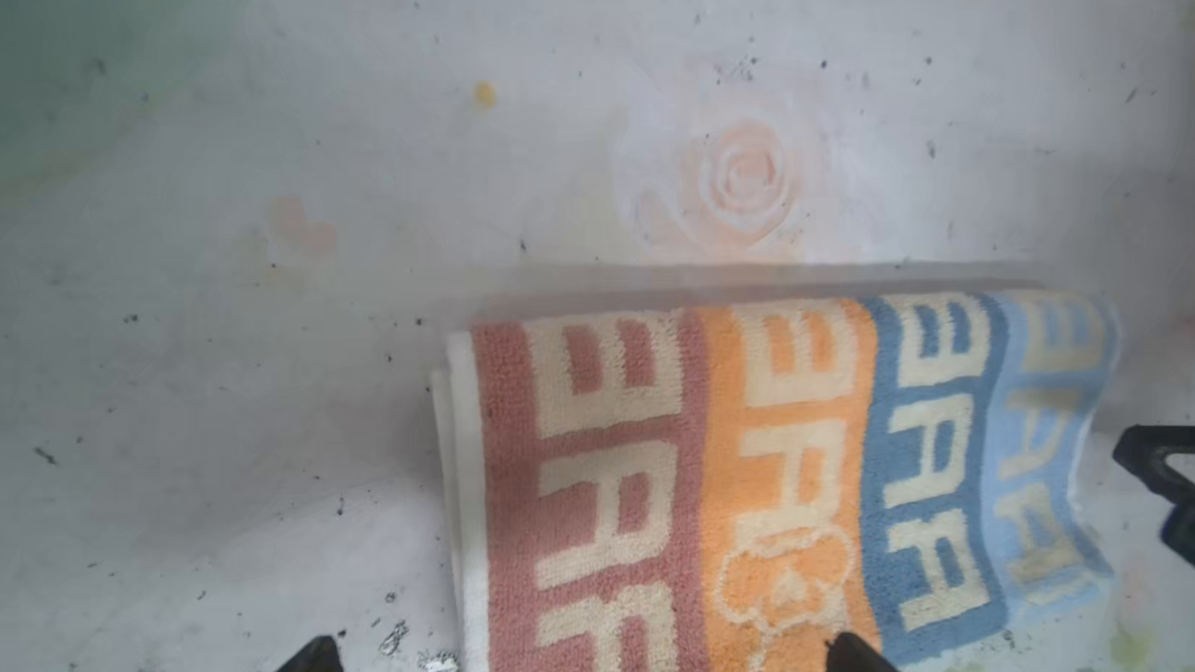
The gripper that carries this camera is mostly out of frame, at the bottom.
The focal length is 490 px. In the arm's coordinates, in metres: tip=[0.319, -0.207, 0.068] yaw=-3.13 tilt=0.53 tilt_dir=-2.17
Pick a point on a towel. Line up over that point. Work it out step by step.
Towel: pixel (734, 482)
Going straight down, the gripper lands at: (534, 582)
Gap right in the picture ≈ 0.062 m
Gap up in the picture ≈ 0.021 m
Picture right, in the arm's axes = (cos(yaw), sin(yaw)) = (cos(-3.13), sin(-3.13)) = (-1.000, -0.012)
Picture up, in the arm's axes = (-sin(yaw), cos(yaw)) = (0.012, -1.000)
Move = gap right × picture right + gap up × picture up = 0.062 × (-1.000, -0.012) + 0.021 × (0.012, -1.000) = (-0.062, -0.022) m
Target = tip + move = (0.319, -0.207) + (-0.062, -0.022) = (0.257, -0.229) m
Distance to move = √((-0.062)² + (-0.022)²) = 0.066 m
Already lined up (within 0.02 m)? 0.066 ≥ 0.02, so no
